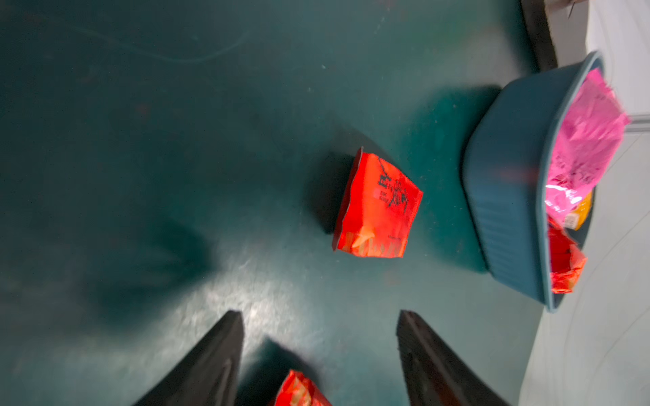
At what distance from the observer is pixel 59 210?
0.08m

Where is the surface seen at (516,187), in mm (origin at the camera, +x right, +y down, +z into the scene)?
(150, -8, 175)

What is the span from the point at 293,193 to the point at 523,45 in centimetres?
31.8

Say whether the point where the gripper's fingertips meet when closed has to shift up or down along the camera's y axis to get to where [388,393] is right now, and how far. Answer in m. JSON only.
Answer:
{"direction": "down", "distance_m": 0.123}

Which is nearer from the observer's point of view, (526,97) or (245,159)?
(245,159)

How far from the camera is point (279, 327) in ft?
0.45

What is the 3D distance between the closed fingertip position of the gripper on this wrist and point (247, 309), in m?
0.05

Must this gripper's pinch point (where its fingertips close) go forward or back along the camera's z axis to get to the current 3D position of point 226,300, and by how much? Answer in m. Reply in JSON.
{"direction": "forward", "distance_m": 0.021}

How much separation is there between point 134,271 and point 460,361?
0.12m

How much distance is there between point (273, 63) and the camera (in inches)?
4.37

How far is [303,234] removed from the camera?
0.14 metres

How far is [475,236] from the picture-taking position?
0.865ft

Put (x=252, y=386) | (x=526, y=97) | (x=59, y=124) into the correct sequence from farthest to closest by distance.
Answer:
(x=526, y=97) → (x=252, y=386) → (x=59, y=124)

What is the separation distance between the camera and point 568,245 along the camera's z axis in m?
0.22

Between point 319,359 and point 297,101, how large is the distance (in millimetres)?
159

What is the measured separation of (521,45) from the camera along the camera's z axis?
0.825 feet

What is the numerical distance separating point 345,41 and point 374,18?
0.03 meters

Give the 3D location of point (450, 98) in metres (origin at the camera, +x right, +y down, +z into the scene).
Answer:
(0.109, -0.080, 0.194)

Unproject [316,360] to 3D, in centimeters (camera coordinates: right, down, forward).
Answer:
(-0.4, 10.5, 15.7)

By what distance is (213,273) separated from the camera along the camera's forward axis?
4.37 inches

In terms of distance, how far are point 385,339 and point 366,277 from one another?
6.9 cm

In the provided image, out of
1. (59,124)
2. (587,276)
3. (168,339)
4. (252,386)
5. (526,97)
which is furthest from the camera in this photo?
(587,276)

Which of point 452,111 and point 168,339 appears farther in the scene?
point 452,111

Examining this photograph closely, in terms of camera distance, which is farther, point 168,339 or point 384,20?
point 384,20

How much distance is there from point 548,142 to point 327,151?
15.3 centimetres

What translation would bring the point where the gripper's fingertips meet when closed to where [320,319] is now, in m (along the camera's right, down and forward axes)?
(-0.002, 0.026, 0.058)

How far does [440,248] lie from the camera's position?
0.23 meters
